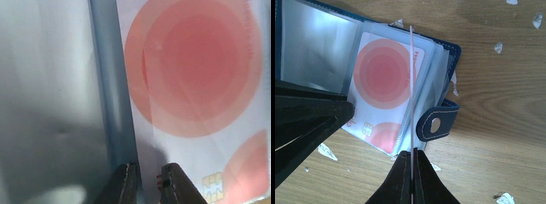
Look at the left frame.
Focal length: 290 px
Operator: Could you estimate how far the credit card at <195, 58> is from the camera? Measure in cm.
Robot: 9.2
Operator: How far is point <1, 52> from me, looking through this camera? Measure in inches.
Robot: 3.2
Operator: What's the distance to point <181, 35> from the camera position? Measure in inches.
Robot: 3.5
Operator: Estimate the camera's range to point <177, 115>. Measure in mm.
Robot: 94
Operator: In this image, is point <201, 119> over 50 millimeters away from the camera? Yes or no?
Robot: yes
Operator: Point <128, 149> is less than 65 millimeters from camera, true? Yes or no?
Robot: no
